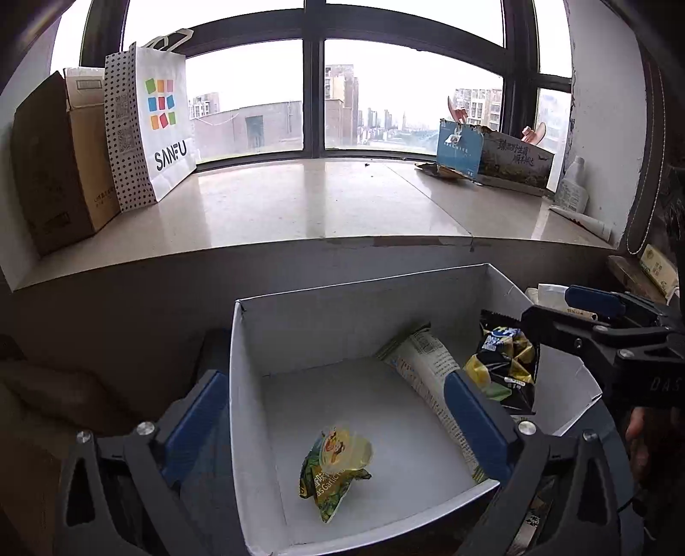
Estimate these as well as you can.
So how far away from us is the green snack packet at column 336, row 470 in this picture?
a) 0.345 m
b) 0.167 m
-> b) 0.167 m
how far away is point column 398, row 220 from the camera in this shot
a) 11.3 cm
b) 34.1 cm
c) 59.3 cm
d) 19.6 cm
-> b) 34.1 cm
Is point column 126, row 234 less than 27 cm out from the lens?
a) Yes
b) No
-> b) No
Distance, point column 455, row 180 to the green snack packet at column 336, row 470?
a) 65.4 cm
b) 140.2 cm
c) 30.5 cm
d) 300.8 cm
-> a) 65.4 cm
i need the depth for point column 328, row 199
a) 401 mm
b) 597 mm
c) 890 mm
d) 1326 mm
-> a) 401 mm
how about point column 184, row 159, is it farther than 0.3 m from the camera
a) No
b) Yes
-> b) Yes
